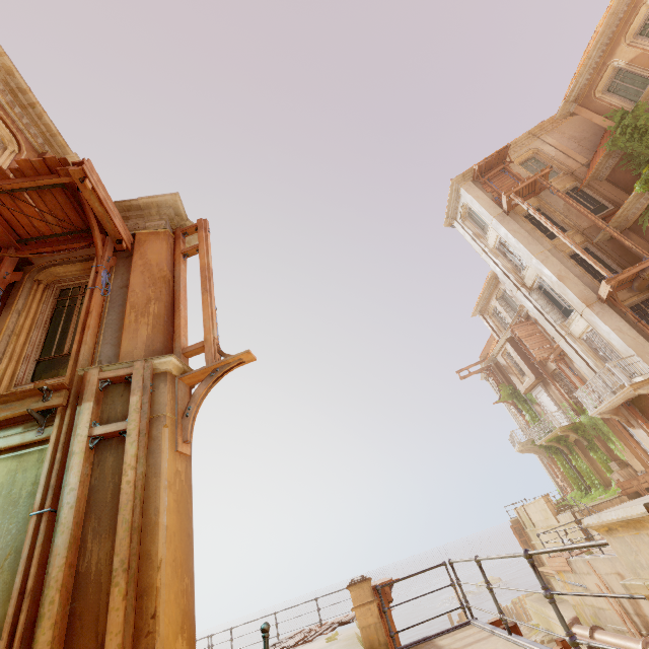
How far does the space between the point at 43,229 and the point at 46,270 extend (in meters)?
0.90

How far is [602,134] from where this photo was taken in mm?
19281

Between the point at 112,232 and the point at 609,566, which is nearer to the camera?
the point at 112,232

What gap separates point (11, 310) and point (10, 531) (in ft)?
13.9

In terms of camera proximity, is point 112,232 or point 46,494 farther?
point 112,232

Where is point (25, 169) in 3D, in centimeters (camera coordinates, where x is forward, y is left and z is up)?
(583, 536, 278)

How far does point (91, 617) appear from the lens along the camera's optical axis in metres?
3.27

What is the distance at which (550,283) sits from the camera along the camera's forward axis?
57.5 feet

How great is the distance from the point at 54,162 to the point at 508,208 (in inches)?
839

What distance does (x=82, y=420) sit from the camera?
4266mm

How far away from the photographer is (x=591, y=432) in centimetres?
2195

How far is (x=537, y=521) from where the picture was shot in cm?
2306

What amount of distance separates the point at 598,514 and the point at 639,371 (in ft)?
52.8

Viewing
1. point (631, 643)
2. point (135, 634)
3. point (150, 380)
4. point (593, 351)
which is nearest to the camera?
point (135, 634)

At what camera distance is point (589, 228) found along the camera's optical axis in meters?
17.2

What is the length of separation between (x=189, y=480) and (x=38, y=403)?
2294 millimetres

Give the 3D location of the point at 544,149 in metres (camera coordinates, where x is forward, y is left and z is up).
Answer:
(20.78, -14.06, 11.20)

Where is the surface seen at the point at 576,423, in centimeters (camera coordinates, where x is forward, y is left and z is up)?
(2292, -1780, -698)

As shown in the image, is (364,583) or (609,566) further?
(609,566)

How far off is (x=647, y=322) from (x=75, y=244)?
842 inches

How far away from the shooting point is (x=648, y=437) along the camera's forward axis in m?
14.4

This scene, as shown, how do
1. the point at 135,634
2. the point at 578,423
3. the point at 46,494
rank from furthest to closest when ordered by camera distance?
1. the point at 578,423
2. the point at 46,494
3. the point at 135,634

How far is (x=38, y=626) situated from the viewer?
3025mm
